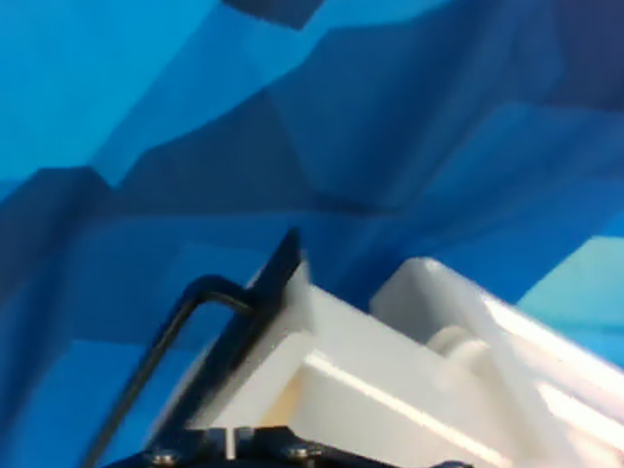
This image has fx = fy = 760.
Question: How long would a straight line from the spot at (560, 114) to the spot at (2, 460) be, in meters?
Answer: 0.405 meters

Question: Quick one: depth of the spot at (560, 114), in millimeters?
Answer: 436 millimeters

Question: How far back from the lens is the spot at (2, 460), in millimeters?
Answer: 487 millimeters

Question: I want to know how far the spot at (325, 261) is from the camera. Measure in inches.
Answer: 17.9 inches

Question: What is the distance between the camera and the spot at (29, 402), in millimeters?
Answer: 477 millimeters

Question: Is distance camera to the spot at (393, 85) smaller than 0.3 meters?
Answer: no

